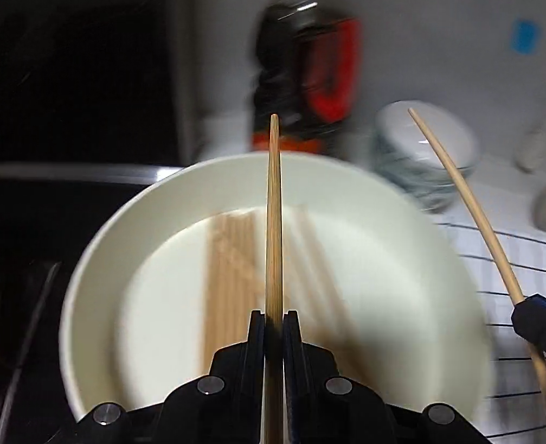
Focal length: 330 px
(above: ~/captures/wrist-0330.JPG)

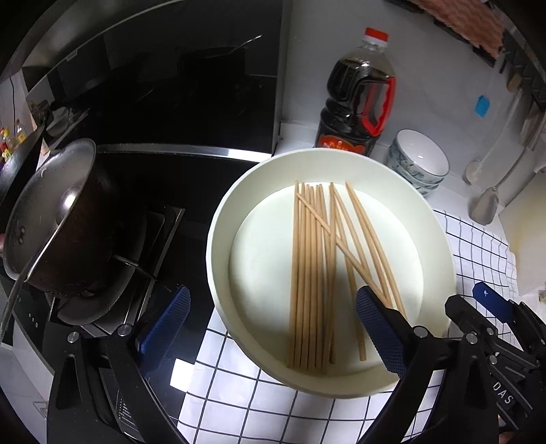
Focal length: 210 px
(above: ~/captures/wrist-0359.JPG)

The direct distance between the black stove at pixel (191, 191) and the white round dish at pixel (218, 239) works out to 0.158 meters.
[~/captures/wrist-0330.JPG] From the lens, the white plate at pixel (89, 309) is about 0.201 meters away.
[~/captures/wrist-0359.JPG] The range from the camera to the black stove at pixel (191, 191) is 0.322 meters.
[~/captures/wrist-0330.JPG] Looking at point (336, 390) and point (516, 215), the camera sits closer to point (336, 390).
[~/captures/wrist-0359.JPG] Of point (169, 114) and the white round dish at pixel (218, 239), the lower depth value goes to the white round dish at pixel (218, 239).
